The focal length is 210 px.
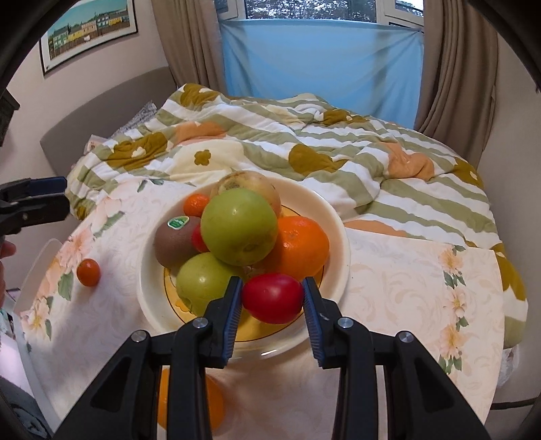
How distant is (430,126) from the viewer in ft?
2.612

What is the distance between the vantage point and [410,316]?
150mm

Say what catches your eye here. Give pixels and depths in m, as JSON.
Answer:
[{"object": "bowl", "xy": [338, 237], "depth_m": 0.175}, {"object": "red tomato", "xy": [272, 298], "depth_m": 0.103}, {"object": "kiwi", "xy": [174, 240], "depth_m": 0.174}]

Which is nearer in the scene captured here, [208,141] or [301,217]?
[301,217]

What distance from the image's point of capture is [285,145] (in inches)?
24.72

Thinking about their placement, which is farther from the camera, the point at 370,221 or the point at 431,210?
the point at 431,210

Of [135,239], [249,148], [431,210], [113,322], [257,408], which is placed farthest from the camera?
[249,148]

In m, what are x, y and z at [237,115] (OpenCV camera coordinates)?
(-0.137, -0.474, 0.752)

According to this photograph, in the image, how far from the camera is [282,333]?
5.73 inches

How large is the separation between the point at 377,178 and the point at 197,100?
2.925 feet

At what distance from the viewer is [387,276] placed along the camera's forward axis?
0.180 metres

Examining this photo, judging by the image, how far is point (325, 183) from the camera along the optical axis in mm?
466

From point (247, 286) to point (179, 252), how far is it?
0.307ft

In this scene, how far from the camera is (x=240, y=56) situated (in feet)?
3.521

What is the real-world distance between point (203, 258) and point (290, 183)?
0.421ft

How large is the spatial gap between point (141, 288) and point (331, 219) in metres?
0.188

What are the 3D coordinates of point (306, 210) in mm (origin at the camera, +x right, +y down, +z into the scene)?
(38, -22, 219)

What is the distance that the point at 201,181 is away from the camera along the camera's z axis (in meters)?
0.621
